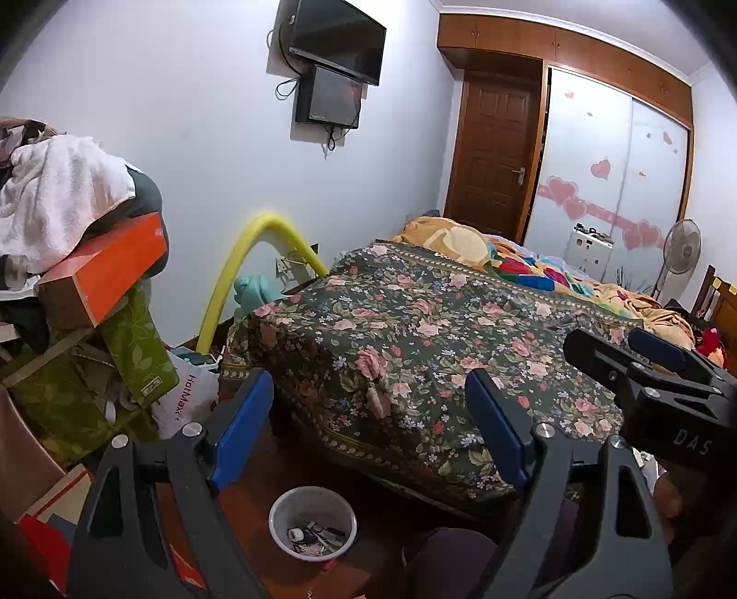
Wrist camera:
**I'd like the distance from the camera to the floral bedspread at pixel <415, 332>. Report lengths in m.**
0.62

**Depth of the small waste bin at pixel <313, 523> from the viewer (m)?**
0.55

**Is it pixel <258, 454> or pixel <138, 331> that's farther from the camera?**
pixel <258, 454>

**For the log: distance between the floral bedspread at pixel <415, 332> and pixel <138, 331> (m)?**
0.60

**Give the 3D distance separating the small waste bin at pixel <313, 523> and pixel <186, 278>. Report lengths in m.**
0.96

**What is the true 3D distance from pixel <521, 308> to pixel <258, 454> (m)?**
0.91

